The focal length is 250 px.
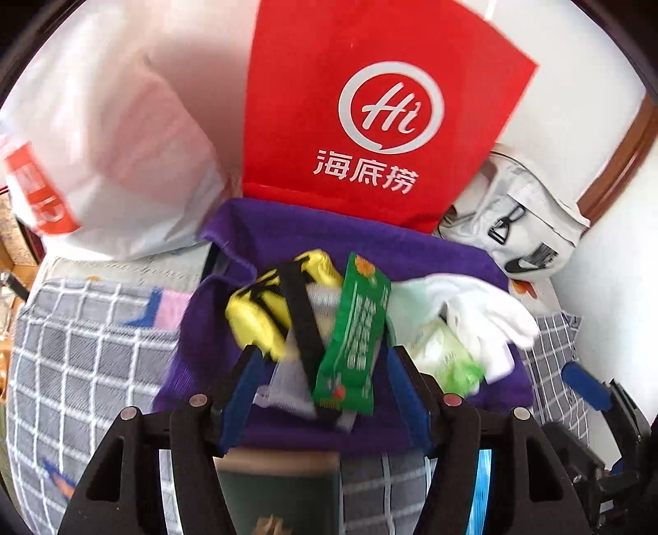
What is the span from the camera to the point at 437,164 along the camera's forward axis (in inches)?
7.88

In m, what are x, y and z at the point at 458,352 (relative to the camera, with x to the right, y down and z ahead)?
(0.114, 0.057, 0.191)

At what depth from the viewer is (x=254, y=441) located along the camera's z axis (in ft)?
0.386

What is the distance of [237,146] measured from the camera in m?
0.223

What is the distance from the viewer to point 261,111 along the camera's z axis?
0.159 metres

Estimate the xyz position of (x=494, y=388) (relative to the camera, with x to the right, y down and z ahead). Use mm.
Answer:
(189, 114, 219)

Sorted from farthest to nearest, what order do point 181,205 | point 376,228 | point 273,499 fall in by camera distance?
1. point 376,228
2. point 181,205
3. point 273,499

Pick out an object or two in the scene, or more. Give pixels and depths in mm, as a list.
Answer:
- pale green tissue pack (448, 358): 191 mm
- dark green booklet (280, 490): 101 mm
- grey Nike bag (522, 231): 261 mm
- white glove (485, 313): 203 mm
- green snack packet (354, 333): 194 mm
- purple towel (362, 247): 264 mm

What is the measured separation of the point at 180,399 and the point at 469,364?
0.224m

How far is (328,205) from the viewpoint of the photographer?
0.247 metres

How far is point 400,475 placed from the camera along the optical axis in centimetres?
16.7

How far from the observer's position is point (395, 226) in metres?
0.263

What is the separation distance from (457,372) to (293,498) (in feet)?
0.538

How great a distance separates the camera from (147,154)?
0.124 meters

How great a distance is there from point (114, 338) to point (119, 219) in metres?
0.103

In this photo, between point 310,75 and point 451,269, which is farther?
point 451,269

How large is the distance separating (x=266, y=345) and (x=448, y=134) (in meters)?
0.227

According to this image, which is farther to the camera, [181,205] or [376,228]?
[376,228]
